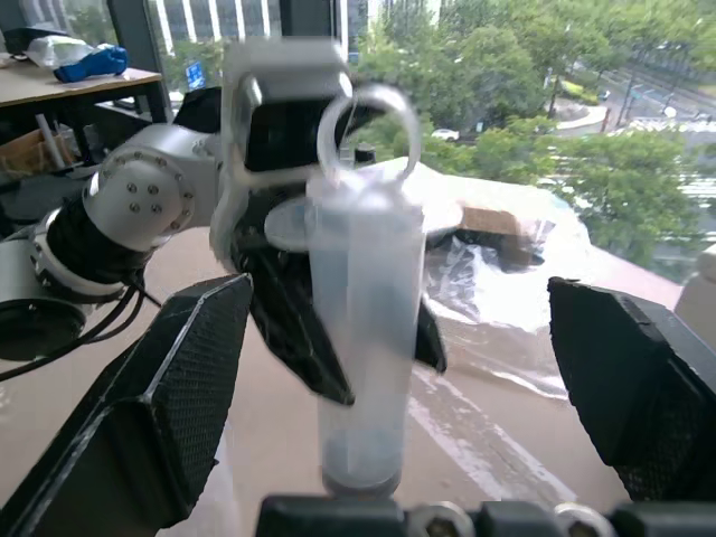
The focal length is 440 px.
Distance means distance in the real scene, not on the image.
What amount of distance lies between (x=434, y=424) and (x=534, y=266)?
262mm

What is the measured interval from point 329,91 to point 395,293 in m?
0.075

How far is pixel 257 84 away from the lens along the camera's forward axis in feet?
0.498

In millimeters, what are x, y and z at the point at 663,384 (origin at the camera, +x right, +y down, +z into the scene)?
(46, 16, 65)

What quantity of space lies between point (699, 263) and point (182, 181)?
1.018 ft

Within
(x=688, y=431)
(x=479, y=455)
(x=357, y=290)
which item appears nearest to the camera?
(x=688, y=431)

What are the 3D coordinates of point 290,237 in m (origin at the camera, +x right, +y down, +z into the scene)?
(-0.022, -0.013, 0.168)

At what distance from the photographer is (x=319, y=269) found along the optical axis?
162 millimetres

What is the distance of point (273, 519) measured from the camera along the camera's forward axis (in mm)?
49

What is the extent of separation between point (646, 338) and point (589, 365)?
15 mm

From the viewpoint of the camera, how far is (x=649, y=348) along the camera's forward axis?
0.069m

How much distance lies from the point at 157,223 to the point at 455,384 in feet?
0.905

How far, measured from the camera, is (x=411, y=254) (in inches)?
6.09

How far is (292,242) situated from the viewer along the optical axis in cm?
16.7

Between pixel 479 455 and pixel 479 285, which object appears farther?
pixel 479 285

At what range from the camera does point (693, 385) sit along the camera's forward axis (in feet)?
0.203

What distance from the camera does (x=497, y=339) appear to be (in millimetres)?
430

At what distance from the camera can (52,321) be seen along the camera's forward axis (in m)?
0.281

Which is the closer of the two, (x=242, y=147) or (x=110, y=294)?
(x=242, y=147)

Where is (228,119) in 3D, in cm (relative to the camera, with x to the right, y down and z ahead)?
(-4.5, -5.7, 16.6)

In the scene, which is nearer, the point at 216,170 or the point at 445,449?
the point at 216,170

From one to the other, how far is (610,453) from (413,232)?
3.58 inches

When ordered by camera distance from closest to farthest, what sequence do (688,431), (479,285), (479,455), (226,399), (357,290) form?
(688,431)
(226,399)
(357,290)
(479,455)
(479,285)
